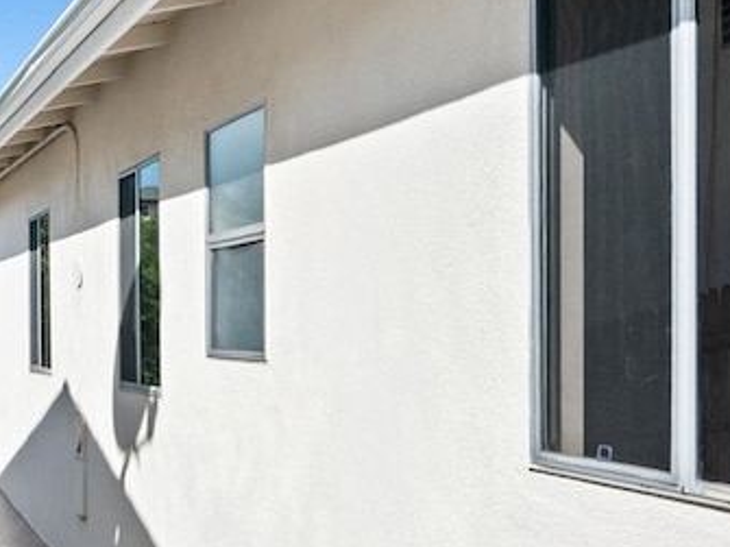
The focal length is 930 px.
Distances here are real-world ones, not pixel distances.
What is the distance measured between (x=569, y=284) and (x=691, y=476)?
57 centimetres

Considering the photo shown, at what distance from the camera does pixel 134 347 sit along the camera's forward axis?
18.6ft

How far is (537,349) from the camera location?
97.8 inches

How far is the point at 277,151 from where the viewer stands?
3.90 meters

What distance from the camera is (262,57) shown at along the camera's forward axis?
4063mm

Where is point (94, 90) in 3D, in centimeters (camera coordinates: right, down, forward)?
(-186, -127, 629)

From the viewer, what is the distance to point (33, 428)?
26.9 ft

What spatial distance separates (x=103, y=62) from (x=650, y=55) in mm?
4141

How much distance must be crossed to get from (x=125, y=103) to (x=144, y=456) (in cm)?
222

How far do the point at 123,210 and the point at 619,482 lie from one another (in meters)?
4.31

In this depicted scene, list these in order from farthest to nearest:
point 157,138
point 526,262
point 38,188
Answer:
point 38,188, point 157,138, point 526,262

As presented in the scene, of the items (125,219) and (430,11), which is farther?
(125,219)

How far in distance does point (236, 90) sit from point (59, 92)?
189cm

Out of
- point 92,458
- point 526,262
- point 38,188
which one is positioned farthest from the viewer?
point 38,188

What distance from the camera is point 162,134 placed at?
5187 millimetres

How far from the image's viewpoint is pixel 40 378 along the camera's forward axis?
26.4 feet

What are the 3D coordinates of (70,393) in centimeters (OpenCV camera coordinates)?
(-226, 92, 695)

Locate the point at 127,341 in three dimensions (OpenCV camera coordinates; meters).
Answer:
(-1.50, 0.43, 5.77)

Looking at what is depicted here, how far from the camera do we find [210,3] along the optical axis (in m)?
4.52

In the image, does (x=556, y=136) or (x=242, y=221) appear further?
(x=242, y=221)

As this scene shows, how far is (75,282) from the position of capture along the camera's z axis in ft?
22.3

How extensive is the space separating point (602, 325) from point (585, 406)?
0.68ft

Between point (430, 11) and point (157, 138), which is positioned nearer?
point (430, 11)
